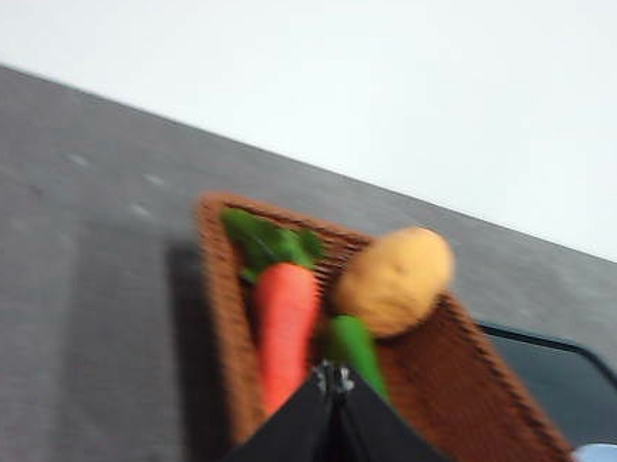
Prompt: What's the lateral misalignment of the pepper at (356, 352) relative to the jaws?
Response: 1.3 cm right

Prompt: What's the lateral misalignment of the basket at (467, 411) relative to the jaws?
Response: 8.1 cm right

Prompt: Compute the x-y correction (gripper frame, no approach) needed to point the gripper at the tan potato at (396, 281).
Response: 4.1 cm right / 9.8 cm down

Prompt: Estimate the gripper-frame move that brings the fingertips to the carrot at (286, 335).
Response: 2.7 cm left / 9.8 cm down / 20.9 cm forward

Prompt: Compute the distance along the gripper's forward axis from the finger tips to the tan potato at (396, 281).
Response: 28.7 cm

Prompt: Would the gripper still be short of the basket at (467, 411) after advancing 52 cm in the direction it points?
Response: No

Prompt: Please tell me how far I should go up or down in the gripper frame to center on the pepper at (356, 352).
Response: 11.6 cm down

